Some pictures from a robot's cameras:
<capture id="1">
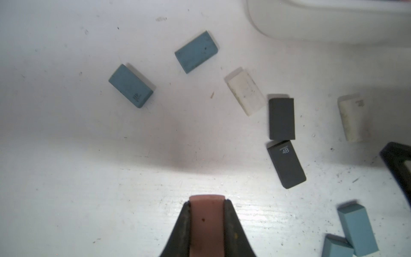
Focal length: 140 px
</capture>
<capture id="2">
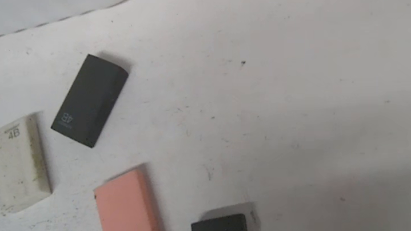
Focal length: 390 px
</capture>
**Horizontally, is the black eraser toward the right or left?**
Left

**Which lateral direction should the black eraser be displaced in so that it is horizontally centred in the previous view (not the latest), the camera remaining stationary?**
Left

